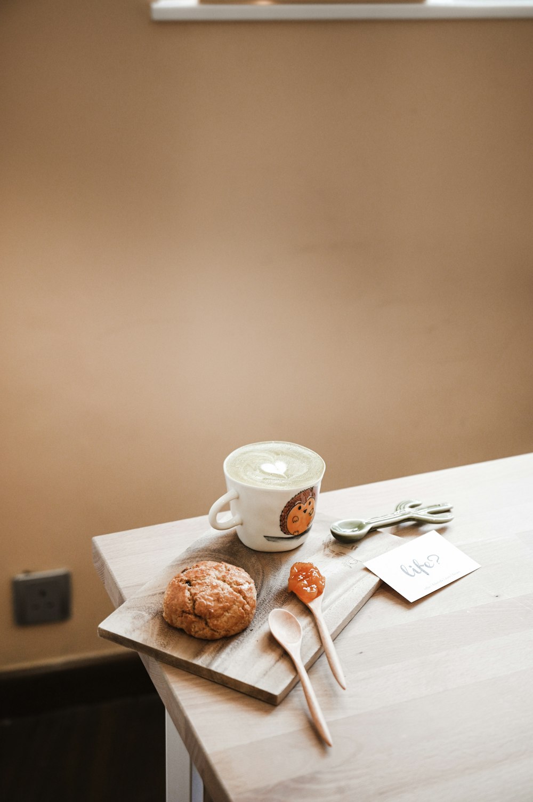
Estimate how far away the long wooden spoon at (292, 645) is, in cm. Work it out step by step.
Edge pixels: (270, 612), (332, 744)
Actual size parallel to the image plane ~ 14.8 cm
Size in pixels = sqrt((332 - 270)**2 + (744 - 612)**2) = 146 px
Focal length ~ 620 px
Distance from the camera = focal length * actual size / size in pixels = 620 * 14.8 / 146 = 62.8 cm
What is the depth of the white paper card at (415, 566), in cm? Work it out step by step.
Edge pixels: (364, 564), (479, 566)
Actual size parallel to the image plane ~ 14.4 cm
Size in pixels = sqrt((479 - 364)**2 + (566 - 564)**2) = 115 px
Distance from the camera = focal length * actual size / size in pixels = 620 * 14.4 / 115 = 77.6 cm
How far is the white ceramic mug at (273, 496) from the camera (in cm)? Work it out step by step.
Edge pixels: (287, 442), (255, 550)
Actual size parallel to the image plane ~ 14.1 cm
Size in pixels = sqrt((287 - 255)**2 + (550 - 442)**2) = 113 px
Distance from the camera = focal length * actual size / size in pixels = 620 * 14.1 / 113 = 77.4 cm
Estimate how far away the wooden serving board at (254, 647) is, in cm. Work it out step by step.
Edge pixels: (99, 634), (401, 540)
Actual size parallel to the image plane ~ 34.4 cm
Size in pixels = sqrt((401 - 99)**2 + (634 - 540)**2) = 316 px
Distance from the camera = focal length * actual size / size in pixels = 620 * 34.4 / 316 = 67.5 cm
